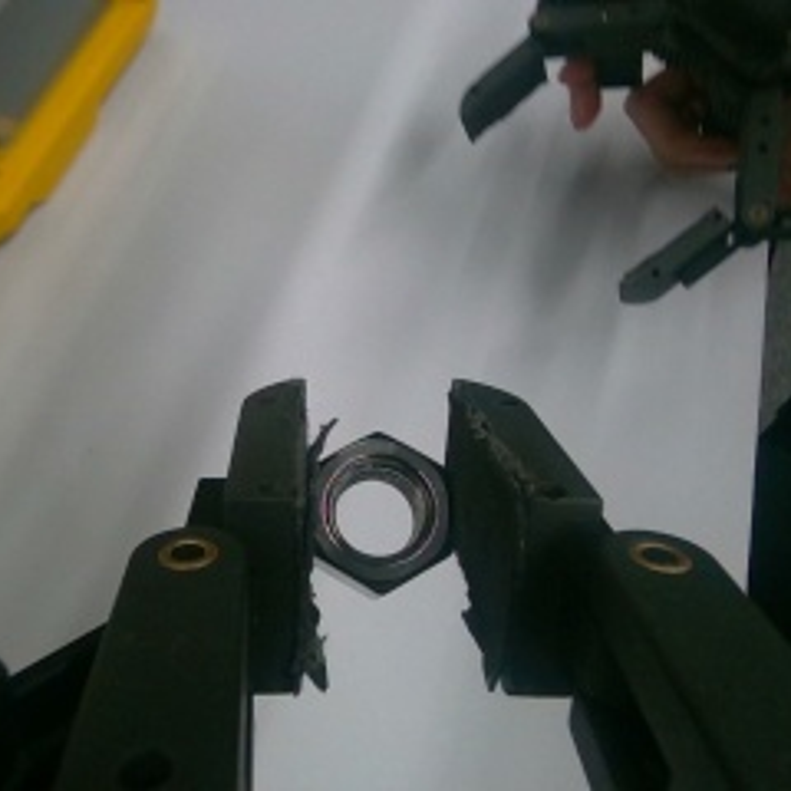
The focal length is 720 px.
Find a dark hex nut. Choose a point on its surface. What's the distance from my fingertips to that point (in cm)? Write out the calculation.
Where the fingertips would meet: at (377, 443), depth ~ 11.4 cm
Dark hex nut: at (377, 456), depth ~ 9.2 cm
Forward = object depth - fingertip depth = 9.2 - 11.4 = -2.2 cm
Right of the fingertips ~ -0.2 cm
Down from the fingertips ~ 0.0 cm
Straight-line distance = sqrt(forward**2 + right**2 + down**2) = sqrt((-2.2)**2 + (-0.2)**2 + 0.0**2) = 2.2 cm
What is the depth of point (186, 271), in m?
0.312
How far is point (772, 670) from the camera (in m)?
0.055
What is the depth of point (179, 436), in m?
0.281
